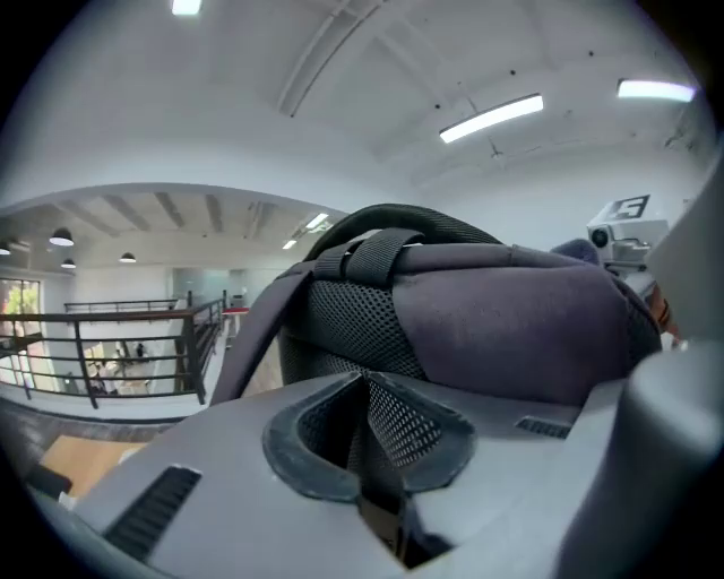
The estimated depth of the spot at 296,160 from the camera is 5.5 ft.
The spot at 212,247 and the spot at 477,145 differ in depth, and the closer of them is the spot at 477,145.
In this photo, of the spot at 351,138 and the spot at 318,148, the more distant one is the spot at 351,138.
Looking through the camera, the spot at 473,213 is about 8.6 ft away.
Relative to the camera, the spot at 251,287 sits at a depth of 14.6 ft.
